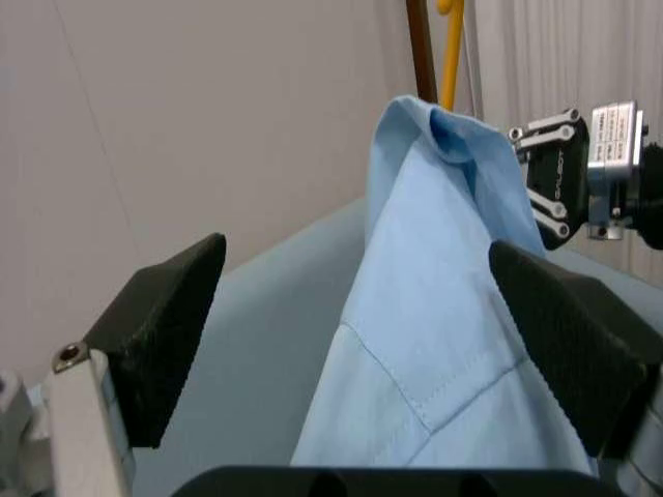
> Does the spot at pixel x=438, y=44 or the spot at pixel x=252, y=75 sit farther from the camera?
The spot at pixel x=438, y=44.
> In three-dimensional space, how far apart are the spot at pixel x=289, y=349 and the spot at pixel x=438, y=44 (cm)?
88.1 centimeters.
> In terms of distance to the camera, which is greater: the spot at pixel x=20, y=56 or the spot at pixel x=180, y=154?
The spot at pixel x=180, y=154.
